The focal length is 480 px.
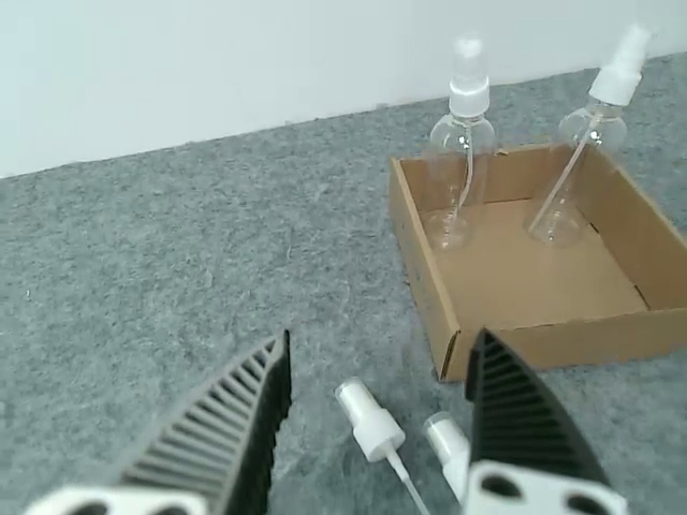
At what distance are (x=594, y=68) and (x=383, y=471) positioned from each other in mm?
502

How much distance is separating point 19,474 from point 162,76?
30.4 cm

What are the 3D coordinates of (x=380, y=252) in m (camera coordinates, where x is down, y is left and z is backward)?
(-0.006, -0.025, -0.315)

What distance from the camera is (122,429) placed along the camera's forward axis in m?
0.250

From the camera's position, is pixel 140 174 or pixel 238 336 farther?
pixel 140 174

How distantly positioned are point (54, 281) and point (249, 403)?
279 mm

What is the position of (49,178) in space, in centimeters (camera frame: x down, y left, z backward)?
(-6.7, 23.3, -38.7)

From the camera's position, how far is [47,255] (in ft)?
1.095

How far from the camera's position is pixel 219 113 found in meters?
0.431

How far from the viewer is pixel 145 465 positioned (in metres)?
0.081

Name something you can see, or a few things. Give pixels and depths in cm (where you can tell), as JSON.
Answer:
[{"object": "white wall", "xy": [216, 64], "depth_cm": 40.6}, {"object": "upright bottle", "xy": [462, 150], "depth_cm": 29.4}, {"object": "tilted bottle", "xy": [574, 161]}, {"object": "cardboard box", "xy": [418, 259], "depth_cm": 27.6}, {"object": "grey carpet", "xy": [162, 247], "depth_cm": 33.2}]

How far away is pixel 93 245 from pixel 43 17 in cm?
17.5

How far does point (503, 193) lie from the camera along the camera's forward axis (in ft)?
1.206

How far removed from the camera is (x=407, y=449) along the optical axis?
23.9 cm

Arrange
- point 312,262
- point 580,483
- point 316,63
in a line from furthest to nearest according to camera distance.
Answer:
point 316,63
point 312,262
point 580,483

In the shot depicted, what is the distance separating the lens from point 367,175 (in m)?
0.368

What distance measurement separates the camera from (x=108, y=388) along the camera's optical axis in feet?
0.869

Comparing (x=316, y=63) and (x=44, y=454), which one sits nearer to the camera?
(x=44, y=454)
